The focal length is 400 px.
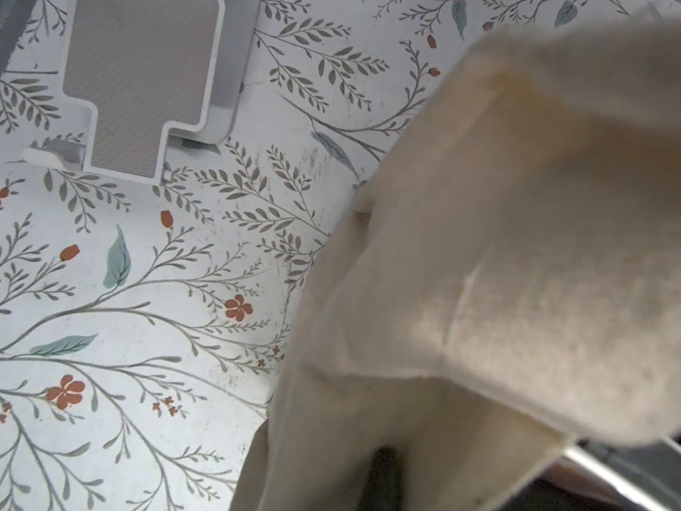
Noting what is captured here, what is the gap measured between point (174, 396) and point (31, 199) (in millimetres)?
128

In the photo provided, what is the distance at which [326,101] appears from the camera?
0.894 ft

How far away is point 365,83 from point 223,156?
4.16 inches

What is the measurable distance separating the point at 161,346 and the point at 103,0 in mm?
164

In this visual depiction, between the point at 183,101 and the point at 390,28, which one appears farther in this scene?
the point at 390,28

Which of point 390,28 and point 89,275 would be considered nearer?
point 89,275

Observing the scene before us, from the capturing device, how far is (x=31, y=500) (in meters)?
0.228

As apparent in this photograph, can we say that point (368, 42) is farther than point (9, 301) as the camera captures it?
Yes

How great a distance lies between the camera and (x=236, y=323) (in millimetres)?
247

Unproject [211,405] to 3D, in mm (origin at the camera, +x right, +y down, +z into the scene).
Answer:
(-69, 77, 239)

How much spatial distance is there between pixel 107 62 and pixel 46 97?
7.9 cm

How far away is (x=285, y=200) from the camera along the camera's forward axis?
259mm

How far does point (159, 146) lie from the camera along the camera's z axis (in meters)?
0.210

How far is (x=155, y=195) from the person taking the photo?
0.831 feet

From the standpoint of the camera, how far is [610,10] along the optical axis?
30.9 cm

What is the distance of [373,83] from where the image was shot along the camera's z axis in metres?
0.278

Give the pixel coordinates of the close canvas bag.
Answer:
(605, 193)

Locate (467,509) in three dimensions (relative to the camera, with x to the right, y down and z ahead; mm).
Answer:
(22, 40, 67)
